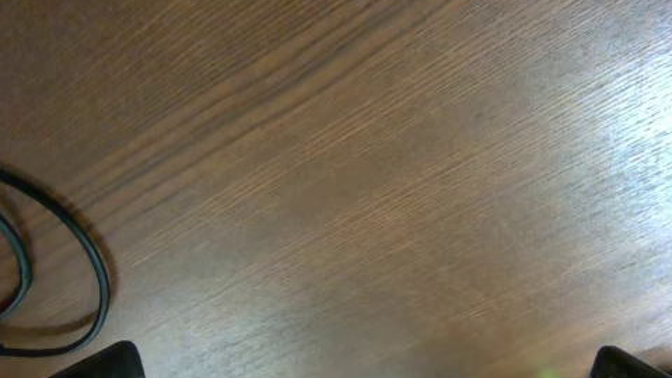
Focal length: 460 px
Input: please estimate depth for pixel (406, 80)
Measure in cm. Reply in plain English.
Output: It's 22.5 cm away.
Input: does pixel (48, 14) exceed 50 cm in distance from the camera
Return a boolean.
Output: False
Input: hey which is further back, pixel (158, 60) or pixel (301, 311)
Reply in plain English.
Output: Looks like pixel (301, 311).
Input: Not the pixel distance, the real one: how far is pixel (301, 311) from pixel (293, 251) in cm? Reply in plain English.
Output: approx 4.8 cm
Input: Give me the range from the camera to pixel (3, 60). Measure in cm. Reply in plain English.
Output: I'd estimate 23.0 cm.
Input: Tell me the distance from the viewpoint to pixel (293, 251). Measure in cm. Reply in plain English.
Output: I'd say 27.4 cm.
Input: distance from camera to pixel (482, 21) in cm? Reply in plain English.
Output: That's 21.1 cm.
